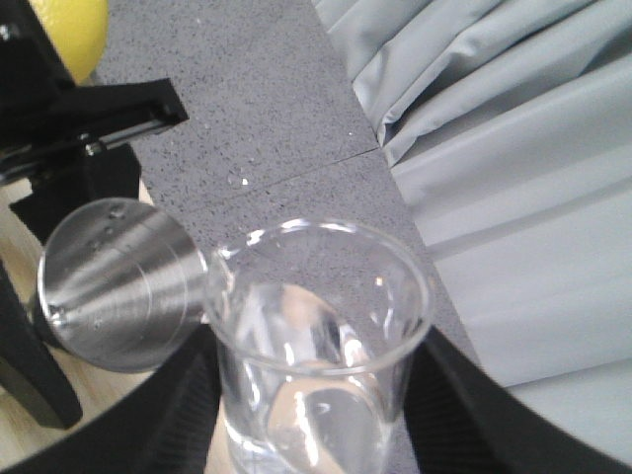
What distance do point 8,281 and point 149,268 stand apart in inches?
1.32

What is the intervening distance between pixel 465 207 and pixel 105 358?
0.489 meters

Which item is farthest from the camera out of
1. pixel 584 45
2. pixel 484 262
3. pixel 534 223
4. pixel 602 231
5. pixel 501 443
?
pixel 484 262

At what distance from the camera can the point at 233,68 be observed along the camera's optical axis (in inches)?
16.53

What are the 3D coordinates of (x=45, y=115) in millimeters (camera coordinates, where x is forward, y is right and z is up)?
(136, -77, 31)

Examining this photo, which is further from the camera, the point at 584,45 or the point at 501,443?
the point at 584,45

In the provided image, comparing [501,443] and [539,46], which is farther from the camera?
[539,46]

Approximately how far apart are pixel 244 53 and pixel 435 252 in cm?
31.6

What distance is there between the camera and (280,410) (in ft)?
0.377

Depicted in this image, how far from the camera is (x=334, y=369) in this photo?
0.101 metres

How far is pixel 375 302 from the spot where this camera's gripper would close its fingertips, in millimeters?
21

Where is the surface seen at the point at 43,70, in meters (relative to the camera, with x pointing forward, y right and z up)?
(0.123, -0.069, 0.039)

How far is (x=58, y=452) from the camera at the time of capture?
0.066m

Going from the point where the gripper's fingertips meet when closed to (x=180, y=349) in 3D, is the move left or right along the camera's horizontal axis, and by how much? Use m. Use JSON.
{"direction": "left", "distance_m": 0.029}

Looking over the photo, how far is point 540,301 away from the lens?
0.517 m

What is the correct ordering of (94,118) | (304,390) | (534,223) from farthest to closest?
(534,223) > (94,118) > (304,390)

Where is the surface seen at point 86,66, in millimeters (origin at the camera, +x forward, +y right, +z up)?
(239, -114, 78)

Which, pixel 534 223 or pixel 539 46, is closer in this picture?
pixel 539 46

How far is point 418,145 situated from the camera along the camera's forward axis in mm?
544

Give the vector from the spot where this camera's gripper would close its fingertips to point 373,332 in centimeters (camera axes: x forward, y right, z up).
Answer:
(1.3, 1.4, 0.3)

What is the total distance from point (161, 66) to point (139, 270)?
26.9 centimetres

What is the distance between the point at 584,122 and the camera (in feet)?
1.469

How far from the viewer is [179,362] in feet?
0.305

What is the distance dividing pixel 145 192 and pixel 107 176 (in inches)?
5.95

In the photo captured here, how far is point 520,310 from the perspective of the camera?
1.738 ft

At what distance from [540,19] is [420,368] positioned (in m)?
0.421

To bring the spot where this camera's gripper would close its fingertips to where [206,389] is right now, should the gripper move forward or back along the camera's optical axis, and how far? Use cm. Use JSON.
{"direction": "back", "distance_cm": 2.0}
